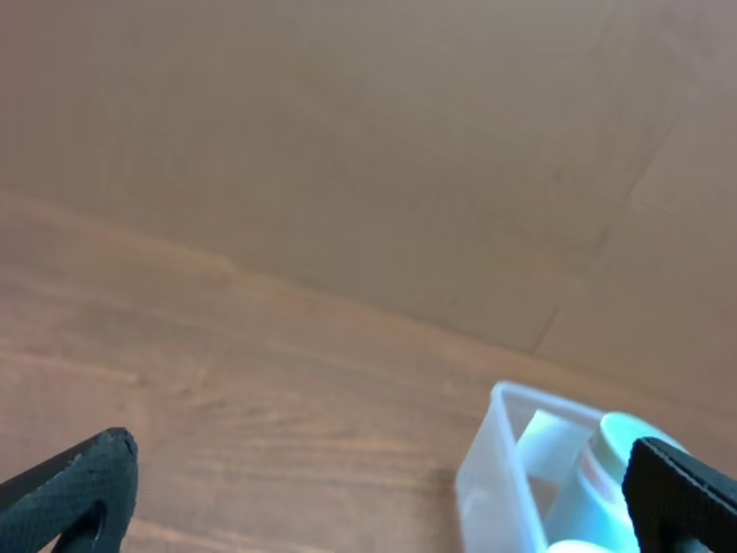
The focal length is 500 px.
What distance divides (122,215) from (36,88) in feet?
0.505

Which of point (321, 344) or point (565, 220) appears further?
point (565, 220)

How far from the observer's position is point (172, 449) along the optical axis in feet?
1.164

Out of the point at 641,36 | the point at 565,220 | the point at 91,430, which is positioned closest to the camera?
the point at 91,430

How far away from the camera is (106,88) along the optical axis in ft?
1.762

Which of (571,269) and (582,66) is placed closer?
(582,66)

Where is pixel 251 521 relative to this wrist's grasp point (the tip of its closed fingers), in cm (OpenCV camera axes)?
(-7.9, 12.6, 23.2)

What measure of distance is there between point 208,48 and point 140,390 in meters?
0.352

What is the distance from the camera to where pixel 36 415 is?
1.111ft

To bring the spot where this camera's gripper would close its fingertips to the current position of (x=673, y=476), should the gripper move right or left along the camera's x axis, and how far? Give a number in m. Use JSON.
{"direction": "right", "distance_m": 0.047}

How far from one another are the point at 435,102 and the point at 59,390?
450 mm

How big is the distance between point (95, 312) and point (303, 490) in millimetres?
248

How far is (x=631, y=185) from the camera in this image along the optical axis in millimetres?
609

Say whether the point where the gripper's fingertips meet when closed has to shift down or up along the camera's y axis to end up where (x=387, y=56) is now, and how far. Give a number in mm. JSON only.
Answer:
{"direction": "up", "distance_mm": 270}

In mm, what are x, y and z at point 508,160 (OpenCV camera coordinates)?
(168, -138, 589)

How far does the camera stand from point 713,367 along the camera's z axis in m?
0.743

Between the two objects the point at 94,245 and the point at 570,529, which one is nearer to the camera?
the point at 570,529

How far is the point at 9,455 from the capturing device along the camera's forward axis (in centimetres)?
30.9

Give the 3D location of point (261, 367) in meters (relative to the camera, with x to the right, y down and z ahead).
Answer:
(-0.099, 0.085, 0.470)

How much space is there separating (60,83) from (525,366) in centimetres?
64.8

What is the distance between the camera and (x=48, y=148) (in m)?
0.562

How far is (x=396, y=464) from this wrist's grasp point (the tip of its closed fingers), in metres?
0.352

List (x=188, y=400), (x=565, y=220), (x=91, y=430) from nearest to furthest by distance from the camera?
(x=91, y=430), (x=188, y=400), (x=565, y=220)

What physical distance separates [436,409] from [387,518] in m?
0.162

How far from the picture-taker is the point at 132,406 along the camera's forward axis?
0.375 m

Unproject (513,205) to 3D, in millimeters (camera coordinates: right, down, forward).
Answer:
(181, -89, 615)

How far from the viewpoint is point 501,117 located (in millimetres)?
567
